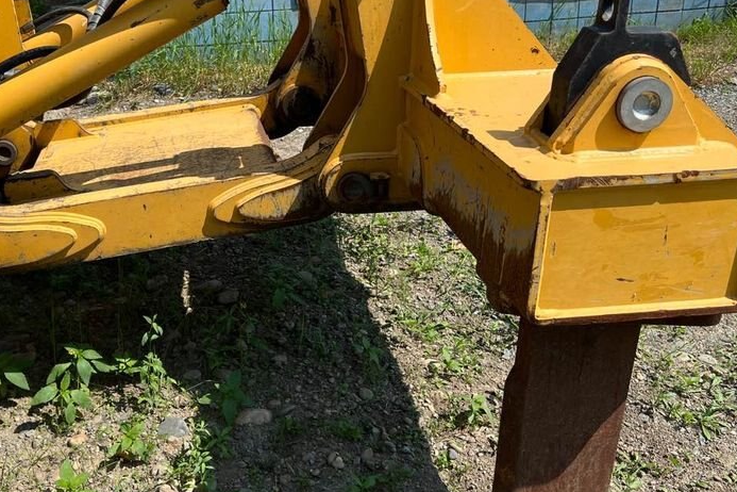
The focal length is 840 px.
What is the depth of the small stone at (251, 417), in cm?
244.9
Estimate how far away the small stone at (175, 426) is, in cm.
240.6
